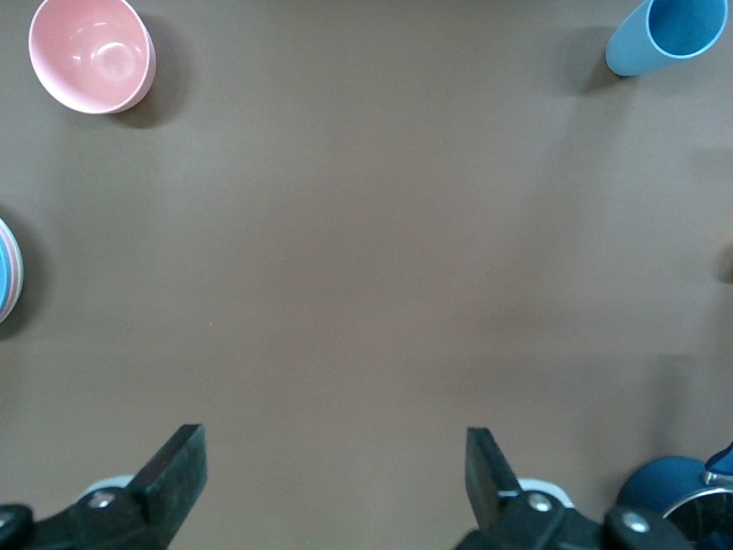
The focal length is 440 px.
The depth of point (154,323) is 59.7 centimetres.
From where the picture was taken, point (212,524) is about 64.2 centimetres away.
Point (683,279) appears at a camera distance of 57.6 centimetres.
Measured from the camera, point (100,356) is 60.6 centimetres away.
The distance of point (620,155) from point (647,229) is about 10.3 centimetres.
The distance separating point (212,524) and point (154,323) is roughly 30.8 centimetres.
